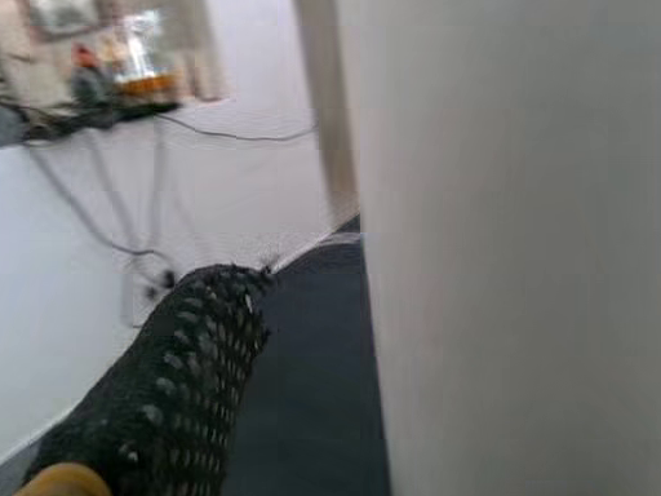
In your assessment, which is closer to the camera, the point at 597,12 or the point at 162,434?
the point at 597,12

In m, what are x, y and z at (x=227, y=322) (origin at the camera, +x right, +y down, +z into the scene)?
(-0.015, 0.011, 0.079)

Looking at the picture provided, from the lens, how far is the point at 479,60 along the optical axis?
45 millimetres

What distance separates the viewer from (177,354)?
6.9 cm

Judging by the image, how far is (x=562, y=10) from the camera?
0.138 feet

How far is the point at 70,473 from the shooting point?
0.203 ft

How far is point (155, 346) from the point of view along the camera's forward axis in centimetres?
7.0

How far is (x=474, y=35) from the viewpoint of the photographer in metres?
0.04

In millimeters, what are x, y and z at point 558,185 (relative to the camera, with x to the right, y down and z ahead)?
(21, -6, 47)

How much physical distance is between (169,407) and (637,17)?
63 millimetres

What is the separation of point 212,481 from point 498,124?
56mm

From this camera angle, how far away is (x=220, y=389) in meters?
0.07

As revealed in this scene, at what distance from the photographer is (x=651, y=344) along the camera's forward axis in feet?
0.17

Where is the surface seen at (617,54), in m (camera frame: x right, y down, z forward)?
(0.024, -0.016, 0.043)

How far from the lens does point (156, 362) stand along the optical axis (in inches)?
2.67

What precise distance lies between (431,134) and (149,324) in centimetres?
4.9

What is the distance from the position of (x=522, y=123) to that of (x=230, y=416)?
5.5 cm
